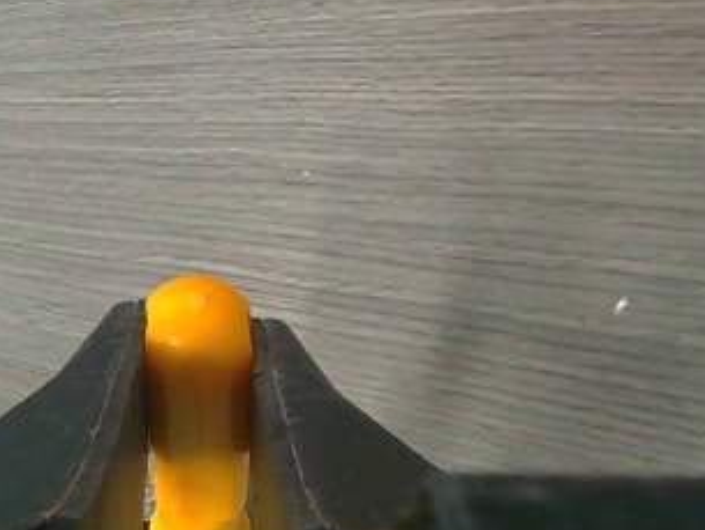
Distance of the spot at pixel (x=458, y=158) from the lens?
~23.5cm
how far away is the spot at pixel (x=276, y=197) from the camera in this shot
~26.2cm
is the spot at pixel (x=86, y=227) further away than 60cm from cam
No
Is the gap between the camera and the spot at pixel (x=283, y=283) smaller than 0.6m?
Yes
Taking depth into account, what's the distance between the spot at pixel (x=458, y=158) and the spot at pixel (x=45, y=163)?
~15.9cm
